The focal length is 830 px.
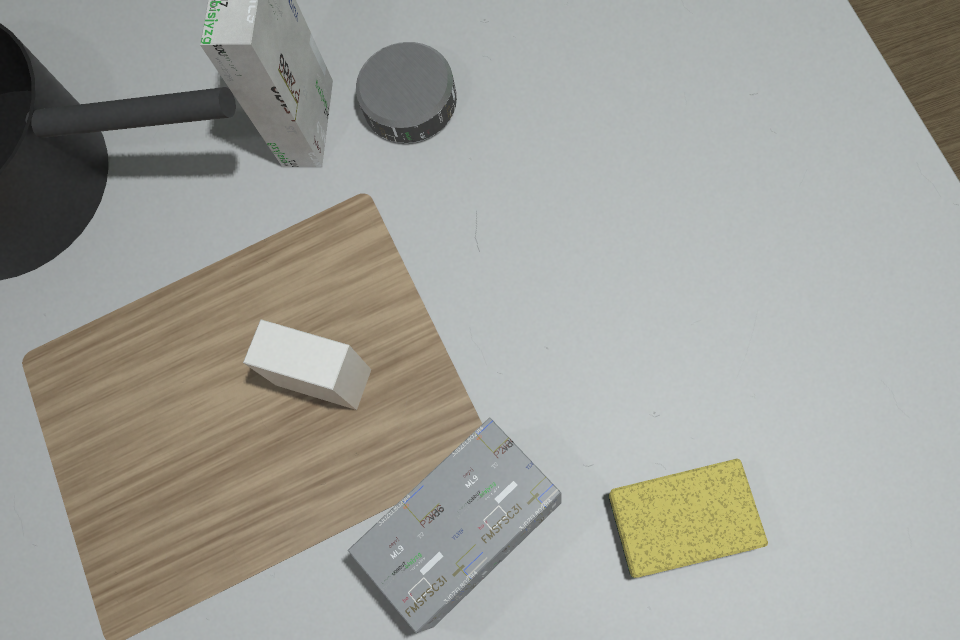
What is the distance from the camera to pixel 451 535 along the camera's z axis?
550 millimetres

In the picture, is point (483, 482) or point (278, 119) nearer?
point (483, 482)

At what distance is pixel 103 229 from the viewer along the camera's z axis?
0.735 m

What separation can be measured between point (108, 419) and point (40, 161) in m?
0.213

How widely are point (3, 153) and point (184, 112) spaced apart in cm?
27.7

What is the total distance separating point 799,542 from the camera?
1.974 ft

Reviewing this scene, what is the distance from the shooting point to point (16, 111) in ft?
2.551

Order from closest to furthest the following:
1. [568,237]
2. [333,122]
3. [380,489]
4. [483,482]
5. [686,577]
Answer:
[483,482] < [686,577] < [380,489] < [568,237] < [333,122]

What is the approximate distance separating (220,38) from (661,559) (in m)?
0.472

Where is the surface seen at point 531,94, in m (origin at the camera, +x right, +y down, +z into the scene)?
(0.046, -0.200, 0.735)

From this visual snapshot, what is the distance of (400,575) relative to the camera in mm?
546

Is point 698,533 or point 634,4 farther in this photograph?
point 634,4

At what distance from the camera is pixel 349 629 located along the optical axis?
0.613 m

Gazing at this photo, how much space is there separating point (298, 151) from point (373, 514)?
310 mm

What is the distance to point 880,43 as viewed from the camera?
149.7cm

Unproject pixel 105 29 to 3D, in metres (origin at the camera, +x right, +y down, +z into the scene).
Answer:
(-0.363, -0.281, 0.802)

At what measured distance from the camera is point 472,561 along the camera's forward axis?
0.544 m
